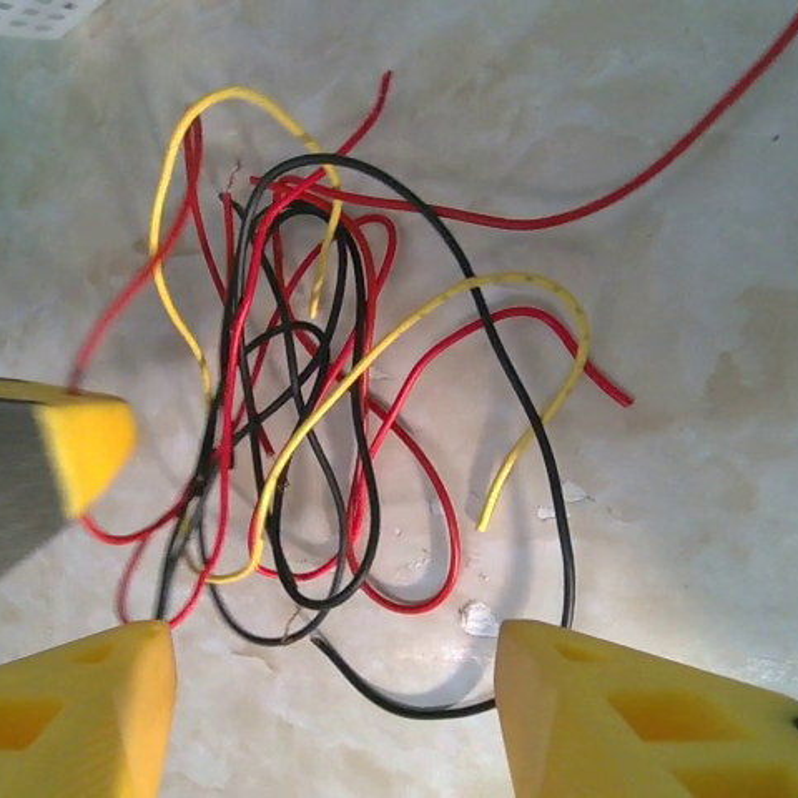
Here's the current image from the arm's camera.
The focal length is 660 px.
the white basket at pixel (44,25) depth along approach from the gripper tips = 28.9 cm.
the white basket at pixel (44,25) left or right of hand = Left.
